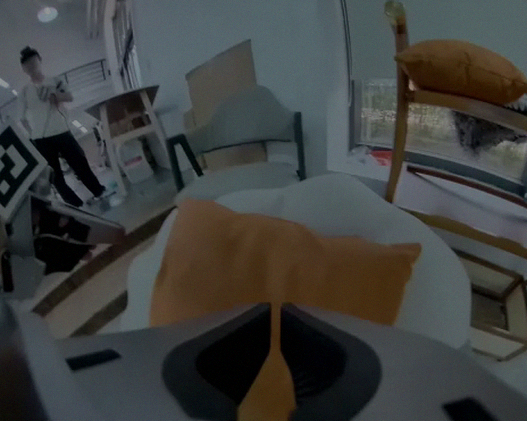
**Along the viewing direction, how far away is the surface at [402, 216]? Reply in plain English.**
I'd estimate 9.7 inches.

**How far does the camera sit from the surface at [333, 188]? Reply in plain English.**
Looks like 13.3 inches.

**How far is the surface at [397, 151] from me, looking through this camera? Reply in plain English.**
About 10.4 inches.

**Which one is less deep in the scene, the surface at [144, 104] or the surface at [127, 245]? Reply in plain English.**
The surface at [127, 245] is the nearer one.

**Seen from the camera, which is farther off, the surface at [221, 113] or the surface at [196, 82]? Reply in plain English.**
Probably the surface at [196, 82].

